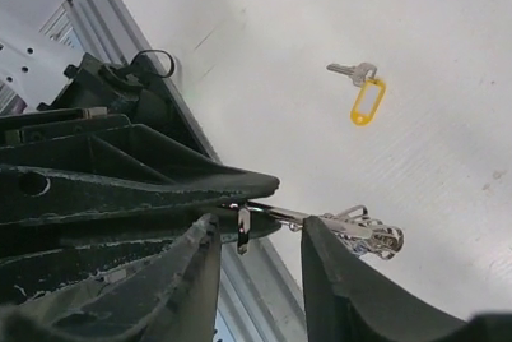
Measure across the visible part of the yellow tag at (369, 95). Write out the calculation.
Physical size: about 4.8 cm
Edges: (357, 125), (377, 79)
Size in pixels = sqrt((377 - 357)^2 + (125 - 79)^2) = 50 px
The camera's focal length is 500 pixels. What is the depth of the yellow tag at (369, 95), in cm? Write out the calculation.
Depth = focal length * physical size / size in pixels = 500 * 4.8 / 50 = 48.0 cm
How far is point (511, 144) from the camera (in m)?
0.410
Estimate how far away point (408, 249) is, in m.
0.432
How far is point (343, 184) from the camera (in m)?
0.476
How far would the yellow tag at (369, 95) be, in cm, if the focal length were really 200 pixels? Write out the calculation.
Depth = focal length * physical size / size in pixels = 200 * 4.8 / 50 = 19.2 cm
